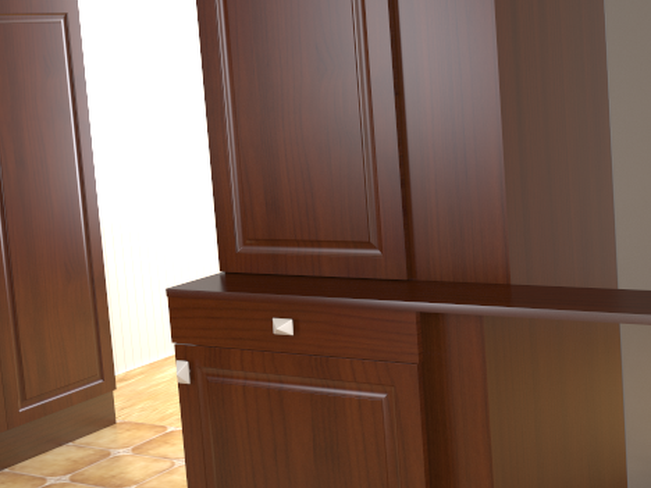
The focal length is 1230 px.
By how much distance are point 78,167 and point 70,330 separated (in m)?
0.57

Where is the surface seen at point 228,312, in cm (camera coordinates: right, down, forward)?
(-20, 14, 262)

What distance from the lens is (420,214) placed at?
253cm

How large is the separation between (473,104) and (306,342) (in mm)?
587

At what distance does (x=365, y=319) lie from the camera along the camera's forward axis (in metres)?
2.42

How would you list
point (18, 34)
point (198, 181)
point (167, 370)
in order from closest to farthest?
point (18, 34) < point (167, 370) < point (198, 181)

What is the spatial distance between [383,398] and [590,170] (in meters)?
0.75

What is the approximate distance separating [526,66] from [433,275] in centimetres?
47

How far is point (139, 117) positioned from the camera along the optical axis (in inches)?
213

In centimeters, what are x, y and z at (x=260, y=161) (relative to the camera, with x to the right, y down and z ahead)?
(-14, -18, 271)

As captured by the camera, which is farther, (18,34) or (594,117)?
(18,34)

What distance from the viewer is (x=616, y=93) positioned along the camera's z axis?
9.48ft

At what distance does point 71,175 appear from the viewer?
170 inches

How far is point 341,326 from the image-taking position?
8.06 ft

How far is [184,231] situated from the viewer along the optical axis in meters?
5.67

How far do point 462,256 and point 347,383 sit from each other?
1.13 ft

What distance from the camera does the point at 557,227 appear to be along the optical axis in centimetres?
261

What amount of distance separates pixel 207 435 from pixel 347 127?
2.43 feet

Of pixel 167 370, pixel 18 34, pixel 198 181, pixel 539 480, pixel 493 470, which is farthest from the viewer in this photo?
pixel 198 181

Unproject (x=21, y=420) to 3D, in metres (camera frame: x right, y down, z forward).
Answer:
(-1.00, 0.58, 4.17)

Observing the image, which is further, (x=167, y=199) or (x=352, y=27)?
(x=167, y=199)

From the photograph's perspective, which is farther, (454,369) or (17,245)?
(17,245)

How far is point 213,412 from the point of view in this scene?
2.69 metres
